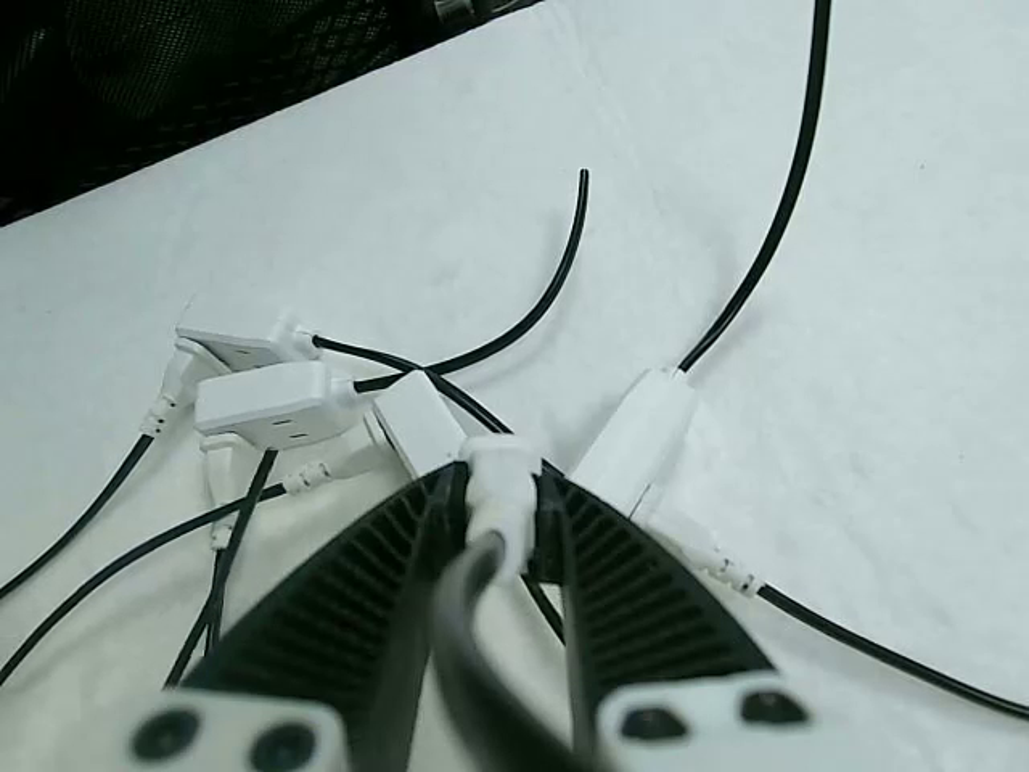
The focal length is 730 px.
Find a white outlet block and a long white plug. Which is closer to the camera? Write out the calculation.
White outlet block: at (277, 404), depth ≈ 24.4 cm
Long white plug: at (642, 439), depth ≈ 21.2 cm
Depths: 21.2 < 24.4
Closer to the camera: long white plug
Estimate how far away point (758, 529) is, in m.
0.212
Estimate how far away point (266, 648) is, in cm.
8.7
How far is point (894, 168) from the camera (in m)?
0.259
